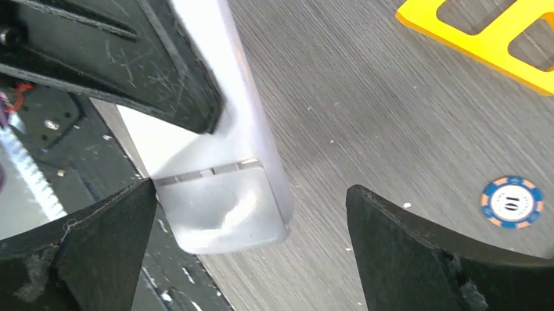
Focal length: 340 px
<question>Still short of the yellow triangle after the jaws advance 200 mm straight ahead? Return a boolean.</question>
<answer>false</answer>
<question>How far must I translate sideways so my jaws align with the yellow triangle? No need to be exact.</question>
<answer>right: 198 mm</answer>
